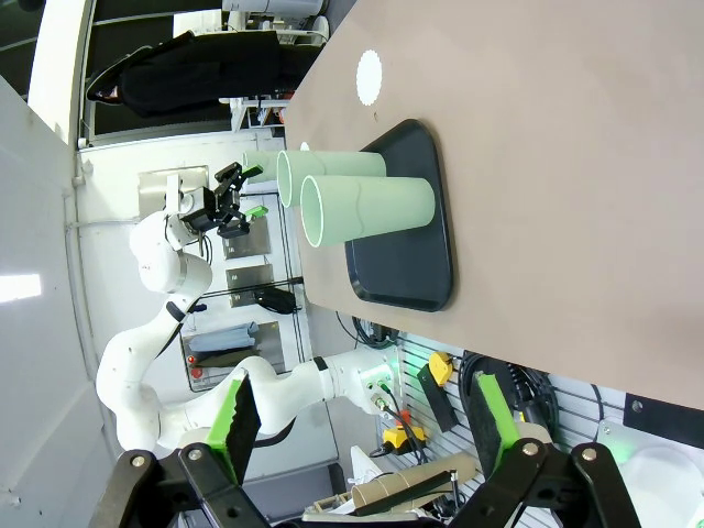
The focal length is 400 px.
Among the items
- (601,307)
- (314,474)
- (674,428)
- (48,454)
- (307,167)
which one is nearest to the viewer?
(601,307)

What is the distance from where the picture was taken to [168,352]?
3879mm

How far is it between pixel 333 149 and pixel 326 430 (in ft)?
14.736

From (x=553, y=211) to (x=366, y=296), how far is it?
0.442m

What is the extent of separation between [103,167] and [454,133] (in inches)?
172.12

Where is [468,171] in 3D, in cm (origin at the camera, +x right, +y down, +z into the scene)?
(12.6, -11.6, 43.4)

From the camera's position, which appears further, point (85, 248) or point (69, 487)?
point (85, 248)

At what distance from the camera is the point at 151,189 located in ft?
12.509

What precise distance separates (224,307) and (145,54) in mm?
2662

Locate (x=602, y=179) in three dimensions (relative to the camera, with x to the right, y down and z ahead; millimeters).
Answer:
(198, -76, 276)

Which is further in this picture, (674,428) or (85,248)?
(85,248)

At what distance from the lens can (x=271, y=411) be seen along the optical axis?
35.34 inches

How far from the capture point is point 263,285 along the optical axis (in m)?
4.149

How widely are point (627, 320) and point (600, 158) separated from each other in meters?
0.133

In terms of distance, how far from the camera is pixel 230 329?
391.3 cm

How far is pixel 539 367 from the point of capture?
0.369 metres

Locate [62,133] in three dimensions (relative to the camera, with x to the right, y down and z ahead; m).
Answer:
(-2.999, -1.416, 3.090)

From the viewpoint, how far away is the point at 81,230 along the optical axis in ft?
11.605

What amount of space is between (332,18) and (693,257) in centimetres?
322.0

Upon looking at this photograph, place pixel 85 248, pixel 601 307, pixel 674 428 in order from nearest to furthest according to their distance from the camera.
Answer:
1. pixel 601 307
2. pixel 674 428
3. pixel 85 248

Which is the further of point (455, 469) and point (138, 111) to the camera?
point (138, 111)

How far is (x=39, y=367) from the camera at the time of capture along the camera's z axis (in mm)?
2345

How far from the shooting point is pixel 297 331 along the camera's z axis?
4313mm
